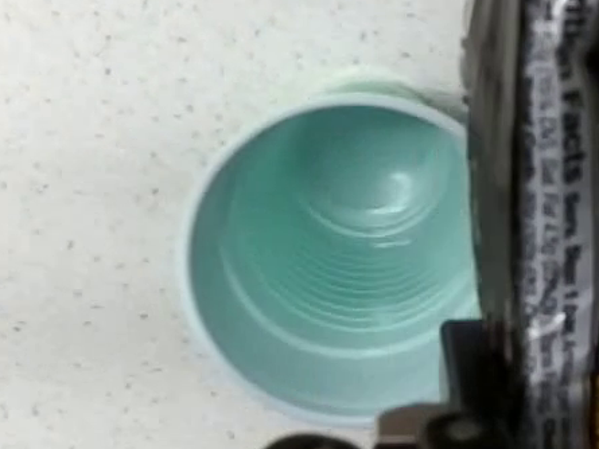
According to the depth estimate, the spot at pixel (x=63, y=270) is 38.9 centimetres from the camera.
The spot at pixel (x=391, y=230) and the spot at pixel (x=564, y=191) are 23.3 centimetres apart.
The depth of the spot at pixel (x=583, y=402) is 13.6 centimetres.
